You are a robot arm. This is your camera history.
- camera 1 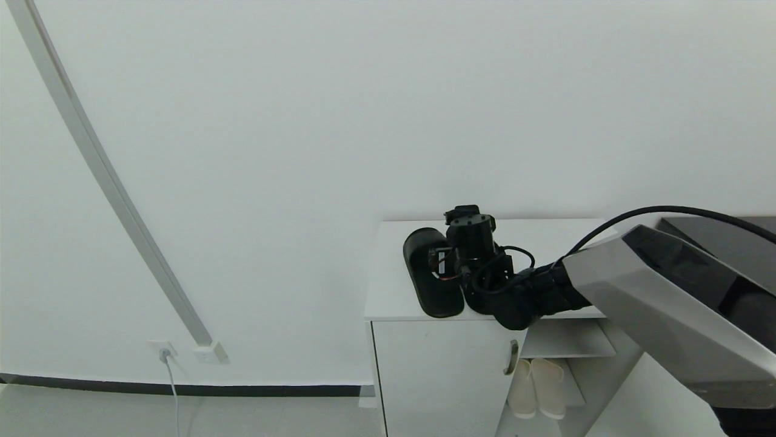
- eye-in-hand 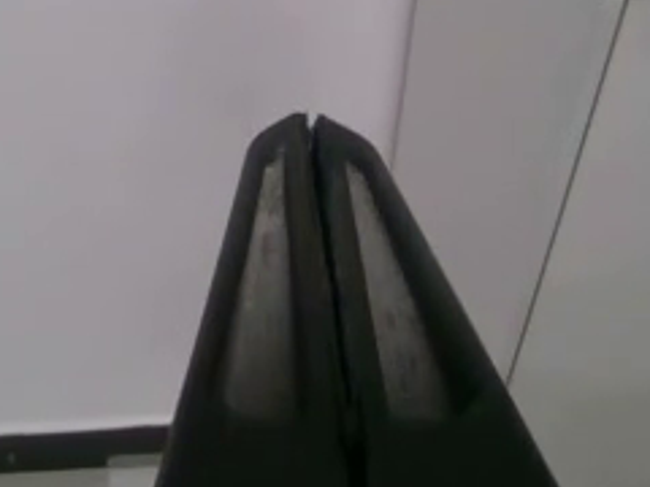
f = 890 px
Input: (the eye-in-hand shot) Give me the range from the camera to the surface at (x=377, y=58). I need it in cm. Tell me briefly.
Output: Somewhere near 64.4 cm.
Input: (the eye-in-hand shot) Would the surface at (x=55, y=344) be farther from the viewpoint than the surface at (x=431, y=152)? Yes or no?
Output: yes
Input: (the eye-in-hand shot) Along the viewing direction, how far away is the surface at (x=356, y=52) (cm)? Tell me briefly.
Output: Approximately 63.9 cm.
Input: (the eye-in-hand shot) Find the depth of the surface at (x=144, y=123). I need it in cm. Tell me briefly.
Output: 65.1 cm.
